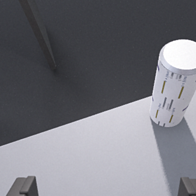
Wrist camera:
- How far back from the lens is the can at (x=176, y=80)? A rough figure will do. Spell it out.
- twenty-three centimetres
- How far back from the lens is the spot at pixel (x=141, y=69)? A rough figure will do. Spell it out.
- one hundred forty-seven centimetres
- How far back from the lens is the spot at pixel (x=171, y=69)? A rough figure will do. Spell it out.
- twenty-two centimetres
